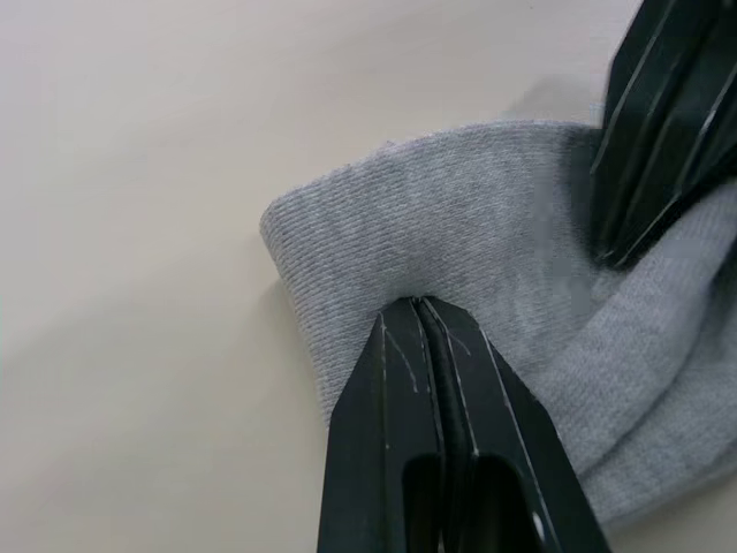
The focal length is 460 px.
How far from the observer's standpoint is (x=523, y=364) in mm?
91

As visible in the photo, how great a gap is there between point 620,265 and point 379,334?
59 mm

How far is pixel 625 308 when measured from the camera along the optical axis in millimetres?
86

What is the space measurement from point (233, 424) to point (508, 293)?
65 millimetres

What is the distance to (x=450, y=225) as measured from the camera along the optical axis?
0.307 ft

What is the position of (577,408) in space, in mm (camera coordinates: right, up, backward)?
(36, -23, -79)

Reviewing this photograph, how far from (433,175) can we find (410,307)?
27 mm

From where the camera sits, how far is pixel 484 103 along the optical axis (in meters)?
0.161

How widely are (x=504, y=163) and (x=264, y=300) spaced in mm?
64

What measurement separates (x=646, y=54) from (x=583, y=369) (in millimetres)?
67

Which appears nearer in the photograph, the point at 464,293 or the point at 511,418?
the point at 511,418

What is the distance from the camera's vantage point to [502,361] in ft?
0.230

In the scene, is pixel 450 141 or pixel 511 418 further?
pixel 450 141

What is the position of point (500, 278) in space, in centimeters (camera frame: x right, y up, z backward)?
(2.8, -0.1, -9.7)

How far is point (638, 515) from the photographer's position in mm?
73

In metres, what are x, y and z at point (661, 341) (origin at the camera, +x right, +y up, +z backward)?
(0.052, -0.012, -0.079)

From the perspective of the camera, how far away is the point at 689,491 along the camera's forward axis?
7.5 centimetres

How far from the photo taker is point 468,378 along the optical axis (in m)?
0.066

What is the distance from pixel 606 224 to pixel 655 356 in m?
0.033

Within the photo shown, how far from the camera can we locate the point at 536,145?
0.103 m

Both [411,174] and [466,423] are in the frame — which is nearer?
[466,423]
